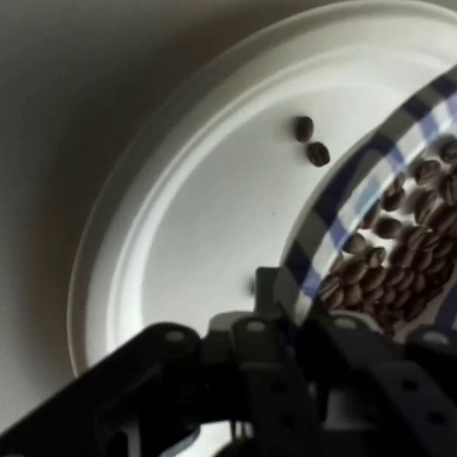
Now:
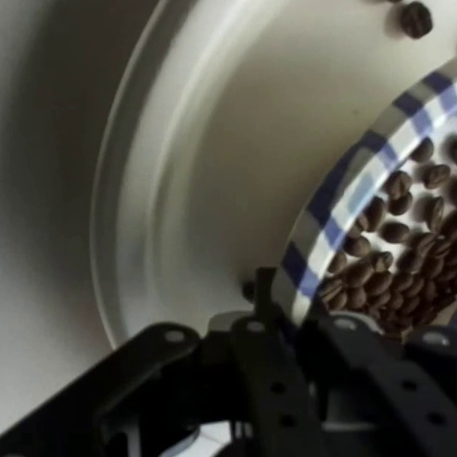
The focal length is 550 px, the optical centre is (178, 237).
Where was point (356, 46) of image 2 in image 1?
[275, 168]
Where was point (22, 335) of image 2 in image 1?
[4, 370]
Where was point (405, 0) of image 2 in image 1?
[311, 140]
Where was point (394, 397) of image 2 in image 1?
on the gripper
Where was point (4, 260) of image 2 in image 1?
out of view
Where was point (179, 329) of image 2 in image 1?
on the gripper
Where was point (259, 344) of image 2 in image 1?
on the gripper
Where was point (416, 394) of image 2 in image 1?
on the gripper
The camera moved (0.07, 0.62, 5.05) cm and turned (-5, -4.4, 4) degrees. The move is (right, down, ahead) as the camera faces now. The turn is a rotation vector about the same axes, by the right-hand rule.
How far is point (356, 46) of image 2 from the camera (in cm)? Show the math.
Match in image 1: (275, 168)
Lens distortion: small
Corrected for the turn = (275, 168) rotated by (5, 4.4, -4) degrees = (314, 109)
Parallax in y = 109 − 46 = 63 px
Pixels from centre = 109 − 237 = -128 px
Depth = (focal length × move down − pixels from centre × move ahead) ÷ parallax = (550 × 0.62 − (-128) × 5.05) ÷ 63 = (341 − (-646.4)) ÷ 63 = 987.4 ÷ 63 = 15.7 cm
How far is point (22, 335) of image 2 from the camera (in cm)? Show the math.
Match in image 1: (4, 370)
Lens distortion: small
Corrected for the turn = (4, 370) rotated by (5, 4.4, -4) degrees = (60, 328)
Parallax in x = 60 − 22 = 38 px
Pixels from centre = 60 − 178 = -118 px
Depth = (focal length × move right − pixels from centre × move ahead) ÷ parallax = (550 × 0.07 − (-118) × 5.05) ÷ 38 = (38.5 − (-595.9)) ÷ 38 = 634.4 ÷ 38 = 16.7 cm
